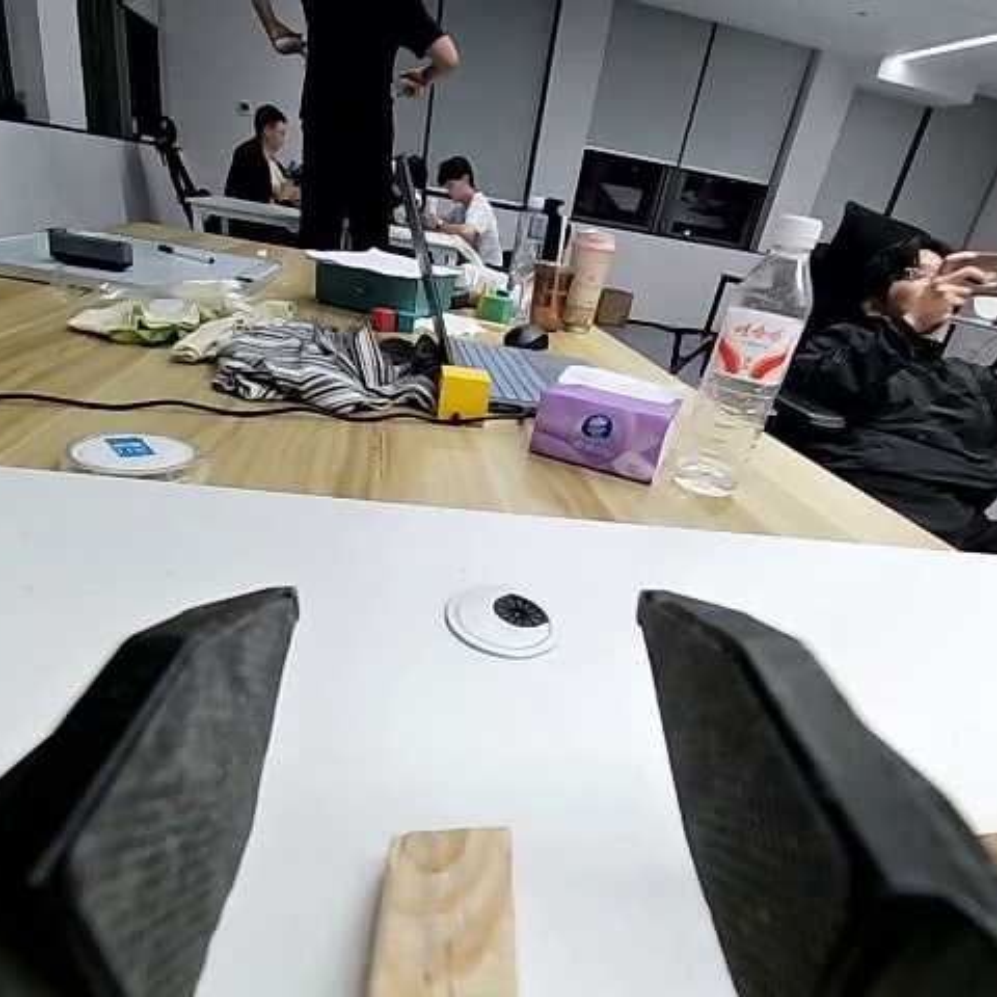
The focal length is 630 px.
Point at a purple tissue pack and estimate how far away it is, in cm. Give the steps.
Position in the image: (590, 426)
Opposite edges: (541, 404), (665, 439)
Span in pixels = sqrt((665 - 541)**2 + (439 - 404)**2) = 129 px
True span ~ 11.4 cm
Depth = focal length * true span / span in pixels = 630 * 11.4 / 129 = 55.7 cm
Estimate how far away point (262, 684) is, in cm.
8.6
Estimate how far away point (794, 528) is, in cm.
53.8
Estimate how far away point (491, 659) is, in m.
0.293
